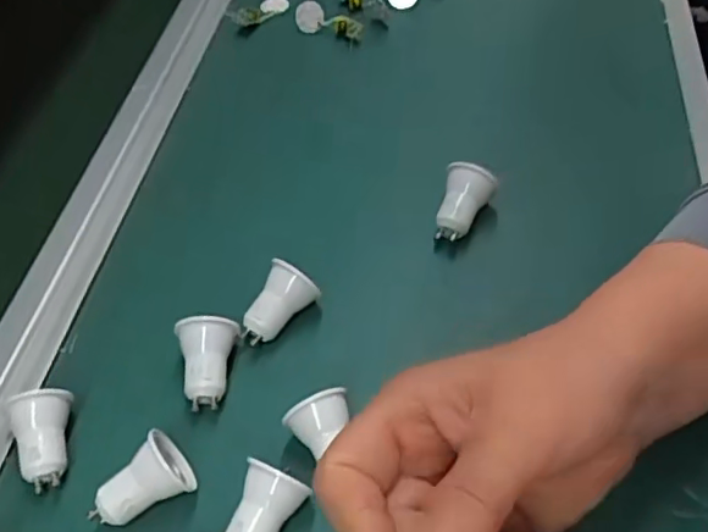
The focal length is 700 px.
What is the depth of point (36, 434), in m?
0.335
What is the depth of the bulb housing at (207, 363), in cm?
36.5
